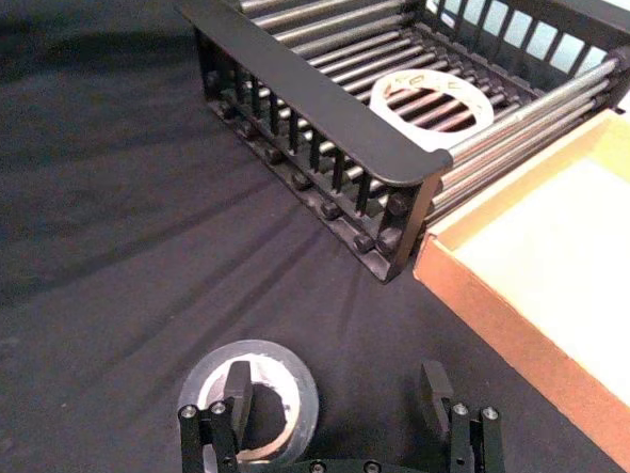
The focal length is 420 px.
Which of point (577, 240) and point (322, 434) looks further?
point (577, 240)

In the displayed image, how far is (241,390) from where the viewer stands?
0.165 metres

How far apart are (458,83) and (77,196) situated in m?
0.301

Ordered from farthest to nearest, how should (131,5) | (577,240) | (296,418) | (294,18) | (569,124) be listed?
(131,5)
(294,18)
(569,124)
(577,240)
(296,418)

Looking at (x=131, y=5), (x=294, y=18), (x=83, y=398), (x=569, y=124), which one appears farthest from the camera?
(x=131, y=5)

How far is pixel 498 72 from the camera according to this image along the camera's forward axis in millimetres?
369

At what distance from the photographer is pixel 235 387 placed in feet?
0.545

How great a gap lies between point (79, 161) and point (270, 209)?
146mm

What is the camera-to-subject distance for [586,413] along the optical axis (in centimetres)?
19.0

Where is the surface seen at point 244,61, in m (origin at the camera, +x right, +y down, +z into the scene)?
(-0.039, -0.096, 0.234)

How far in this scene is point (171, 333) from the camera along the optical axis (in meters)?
0.223

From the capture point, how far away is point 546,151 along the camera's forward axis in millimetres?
272

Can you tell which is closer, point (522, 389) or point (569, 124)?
point (522, 389)

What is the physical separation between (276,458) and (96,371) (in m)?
0.106

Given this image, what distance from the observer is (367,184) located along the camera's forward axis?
234mm

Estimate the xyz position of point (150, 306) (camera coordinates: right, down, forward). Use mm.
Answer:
(-91, 39, 233)

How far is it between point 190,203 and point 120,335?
9.9 centimetres

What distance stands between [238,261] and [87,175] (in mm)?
133

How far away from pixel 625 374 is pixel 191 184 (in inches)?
11.22

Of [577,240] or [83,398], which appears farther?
[577,240]

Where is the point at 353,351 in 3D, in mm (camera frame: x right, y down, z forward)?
(20, 61, 220)

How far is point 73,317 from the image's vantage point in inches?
8.94

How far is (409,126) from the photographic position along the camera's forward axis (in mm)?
302
